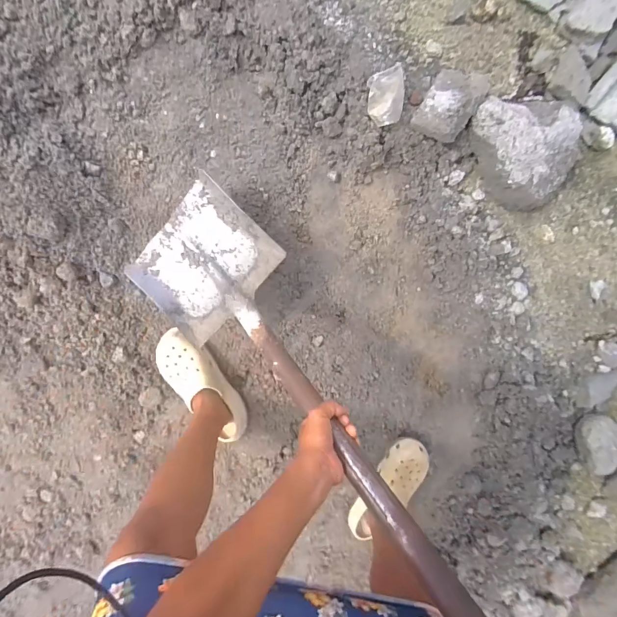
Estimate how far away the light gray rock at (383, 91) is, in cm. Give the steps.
Endpoints: (386, 69), (385, 126)
Physical size ≈ 10.4 cm
Size in pixels = √((386 − 385)² + (126 − 69)²) = 57 px
Focal length ≈ 370 px
Distance = focal length × physical size / size in pixels = 370 × 10.4 / 57 = 67.5 cm
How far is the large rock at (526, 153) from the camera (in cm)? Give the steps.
Endpoints: (526, 101), (526, 210)
Physical size ≈ 20.6 cm
Size in pixels = 210 − 101 = 109 px
Distance = focal length × physical size / size in pixels = 370 × 20.6 / 109 = 69.9 cm
